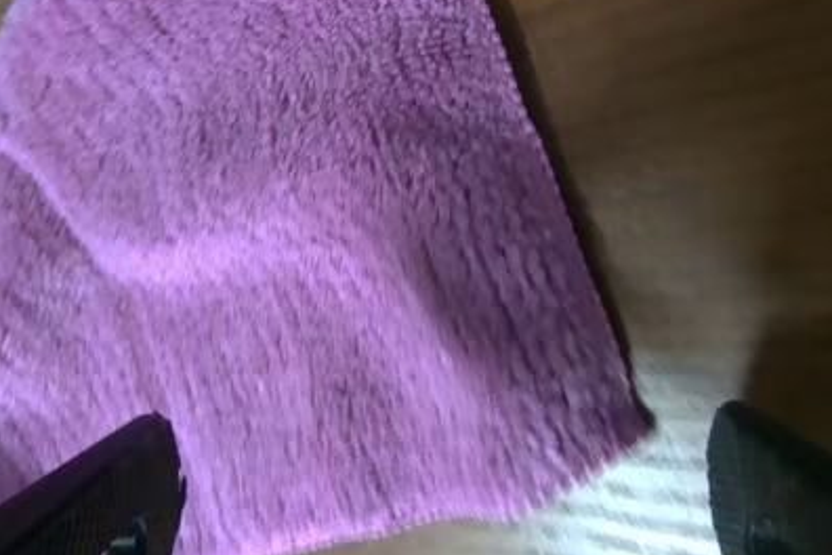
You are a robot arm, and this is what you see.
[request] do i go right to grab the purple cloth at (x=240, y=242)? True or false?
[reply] false
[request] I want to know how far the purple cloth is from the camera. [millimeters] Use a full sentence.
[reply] From where the picture was taken, the purple cloth is about 149 mm away.
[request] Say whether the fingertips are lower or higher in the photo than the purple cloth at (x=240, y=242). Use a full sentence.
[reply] The fingertips are lower in the photo.
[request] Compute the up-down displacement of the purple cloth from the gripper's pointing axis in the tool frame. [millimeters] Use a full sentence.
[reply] The up/down move of the end effector in its own frame that lines it up with the purple cloth is 3 mm up.
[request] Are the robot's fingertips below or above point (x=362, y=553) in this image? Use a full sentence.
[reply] The robot's fingertips appear above point (x=362, y=553) in the image.
